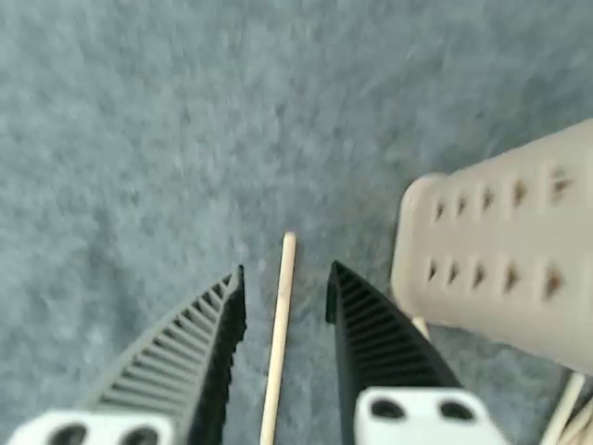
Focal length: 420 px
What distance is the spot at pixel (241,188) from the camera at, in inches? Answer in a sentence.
The range from the camera to the spot at pixel (241,188) is 7.8 inches.
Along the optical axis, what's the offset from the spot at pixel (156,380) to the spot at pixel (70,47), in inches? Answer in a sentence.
Measured from the camera, the spot at pixel (70,47) sits behind the spot at pixel (156,380) by 4.5 inches.
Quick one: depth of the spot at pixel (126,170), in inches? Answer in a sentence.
The distance between the camera and the spot at pixel (126,170) comes out to 7.6 inches.
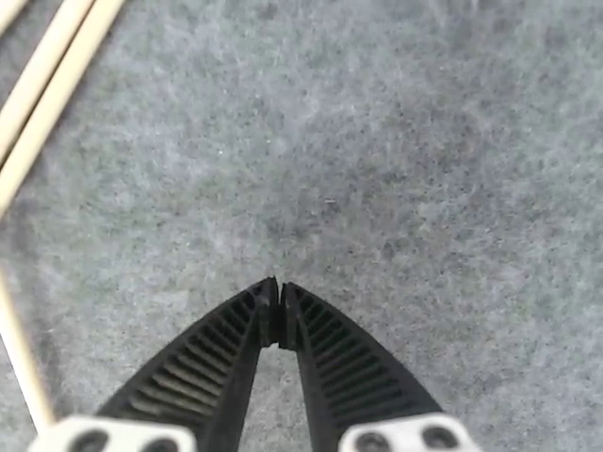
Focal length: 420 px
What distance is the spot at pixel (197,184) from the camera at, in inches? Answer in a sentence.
The range from the camera to the spot at pixel (197,184) is 5.2 inches.
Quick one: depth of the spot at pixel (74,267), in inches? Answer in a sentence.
The distance between the camera and the spot at pixel (74,267) comes out to 5.3 inches.
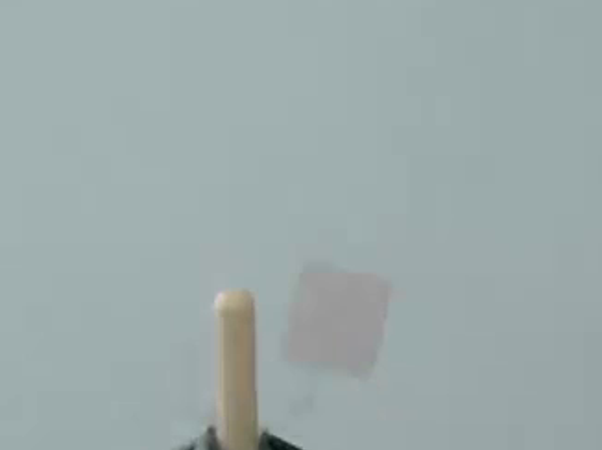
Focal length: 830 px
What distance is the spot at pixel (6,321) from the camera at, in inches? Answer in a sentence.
The range from the camera to the spot at pixel (6,321) is 16.5 inches.
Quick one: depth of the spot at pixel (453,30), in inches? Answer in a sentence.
The distance between the camera and the spot at pixel (453,30) comes out to 18.8 inches.
